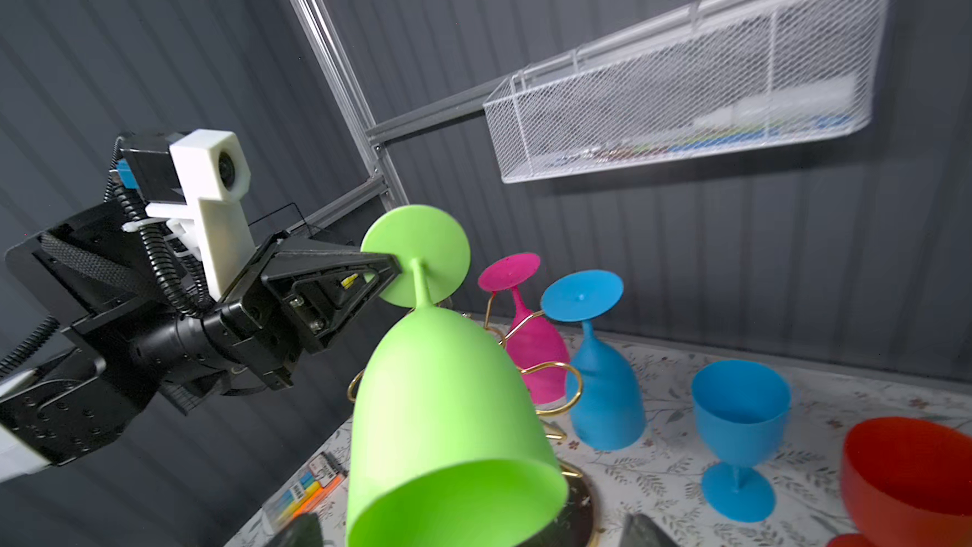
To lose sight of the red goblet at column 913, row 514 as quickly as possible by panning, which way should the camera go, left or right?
left
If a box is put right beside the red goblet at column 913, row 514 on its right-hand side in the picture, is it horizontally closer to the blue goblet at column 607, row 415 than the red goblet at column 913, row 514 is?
no
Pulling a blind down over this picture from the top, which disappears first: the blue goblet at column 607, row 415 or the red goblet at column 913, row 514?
the blue goblet
